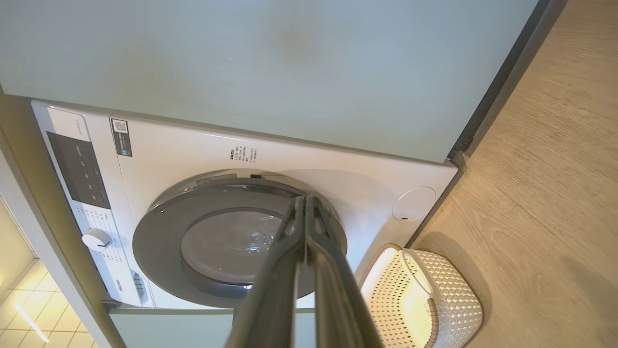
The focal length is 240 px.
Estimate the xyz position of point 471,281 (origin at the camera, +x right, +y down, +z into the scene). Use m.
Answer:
(0.353, 0.231, 0.494)

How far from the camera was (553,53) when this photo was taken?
0.41 m

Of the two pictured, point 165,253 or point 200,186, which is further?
point 165,253

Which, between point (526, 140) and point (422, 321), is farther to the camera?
point (422, 321)

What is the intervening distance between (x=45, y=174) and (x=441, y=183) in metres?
0.78

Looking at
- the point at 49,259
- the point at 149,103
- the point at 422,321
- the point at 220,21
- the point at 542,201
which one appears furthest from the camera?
the point at 422,321

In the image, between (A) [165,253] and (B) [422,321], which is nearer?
(A) [165,253]

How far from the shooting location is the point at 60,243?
17.56 inches

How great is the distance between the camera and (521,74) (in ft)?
1.48

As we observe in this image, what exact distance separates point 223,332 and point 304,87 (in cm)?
86.7

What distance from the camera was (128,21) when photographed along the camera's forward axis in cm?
29.5

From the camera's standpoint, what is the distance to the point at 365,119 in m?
0.43

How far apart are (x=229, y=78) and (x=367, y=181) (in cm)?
33.2

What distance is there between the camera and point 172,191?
42.5 cm

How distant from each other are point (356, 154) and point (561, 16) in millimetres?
452

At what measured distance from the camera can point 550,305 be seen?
358mm

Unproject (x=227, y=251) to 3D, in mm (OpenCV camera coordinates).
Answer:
(-202, 195, 594)

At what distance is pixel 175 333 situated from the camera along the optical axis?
2.560 ft

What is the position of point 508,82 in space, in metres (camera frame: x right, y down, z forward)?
(0.403, -0.183, 0.456)

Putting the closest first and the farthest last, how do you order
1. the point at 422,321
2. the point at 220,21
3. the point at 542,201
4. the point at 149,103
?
the point at 220,21 < the point at 149,103 < the point at 542,201 < the point at 422,321

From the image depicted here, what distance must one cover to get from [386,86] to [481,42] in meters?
0.17

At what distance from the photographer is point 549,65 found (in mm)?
408

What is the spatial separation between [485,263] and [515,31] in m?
0.44
